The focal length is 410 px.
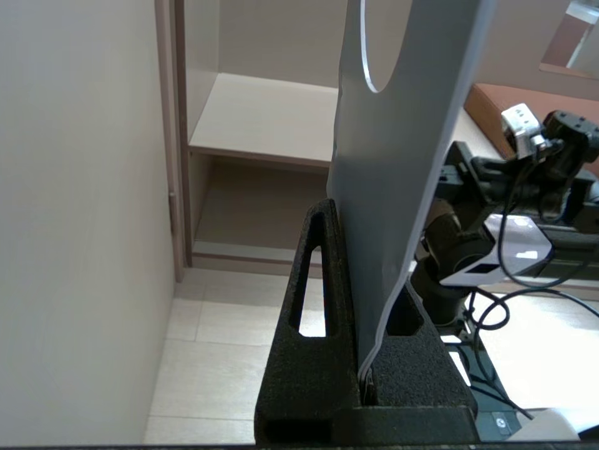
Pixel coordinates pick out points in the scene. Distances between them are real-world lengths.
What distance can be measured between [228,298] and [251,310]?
78mm

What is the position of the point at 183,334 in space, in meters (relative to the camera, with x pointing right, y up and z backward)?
(-0.302, -0.281, -1.050)

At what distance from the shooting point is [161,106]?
0.832 meters

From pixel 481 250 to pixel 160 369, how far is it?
0.798 meters

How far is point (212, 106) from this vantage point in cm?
116.3

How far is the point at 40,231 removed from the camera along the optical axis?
37.3cm

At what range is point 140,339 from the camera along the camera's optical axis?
0.775 m

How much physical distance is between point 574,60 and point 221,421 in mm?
1479

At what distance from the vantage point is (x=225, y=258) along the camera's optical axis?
1.203 meters

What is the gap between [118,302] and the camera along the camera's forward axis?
2.047 ft

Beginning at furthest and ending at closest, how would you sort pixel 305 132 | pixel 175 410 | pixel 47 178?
pixel 305 132 → pixel 175 410 → pixel 47 178

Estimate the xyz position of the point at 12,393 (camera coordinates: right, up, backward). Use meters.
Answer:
(-0.243, -0.142, -0.341)

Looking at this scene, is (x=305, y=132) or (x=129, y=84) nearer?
(x=129, y=84)

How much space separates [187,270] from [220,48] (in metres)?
0.713

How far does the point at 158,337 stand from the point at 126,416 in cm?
25.4

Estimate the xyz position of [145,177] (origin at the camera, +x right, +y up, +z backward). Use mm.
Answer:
(-280, 85, -739)

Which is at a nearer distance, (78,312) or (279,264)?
(78,312)

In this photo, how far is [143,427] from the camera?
829 millimetres

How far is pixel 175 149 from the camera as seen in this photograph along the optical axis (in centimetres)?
92.4

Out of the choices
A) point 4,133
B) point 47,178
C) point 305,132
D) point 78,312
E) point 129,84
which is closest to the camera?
point 4,133

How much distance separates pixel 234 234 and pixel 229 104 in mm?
386

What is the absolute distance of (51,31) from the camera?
1.225 ft

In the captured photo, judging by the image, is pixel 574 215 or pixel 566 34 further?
pixel 566 34
